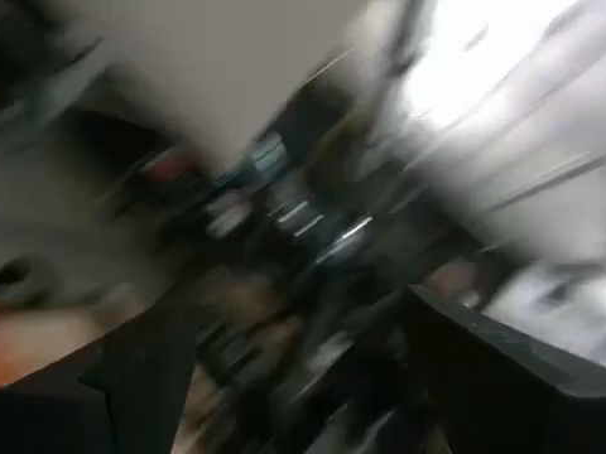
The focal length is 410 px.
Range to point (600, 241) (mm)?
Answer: roughly 3289mm
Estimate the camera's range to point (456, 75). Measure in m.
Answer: roughly 2.987m
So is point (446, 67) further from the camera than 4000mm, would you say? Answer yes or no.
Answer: no
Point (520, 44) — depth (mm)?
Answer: roughly 2547mm
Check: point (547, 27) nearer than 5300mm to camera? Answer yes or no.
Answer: yes
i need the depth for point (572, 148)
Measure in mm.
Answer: roughly 2985mm
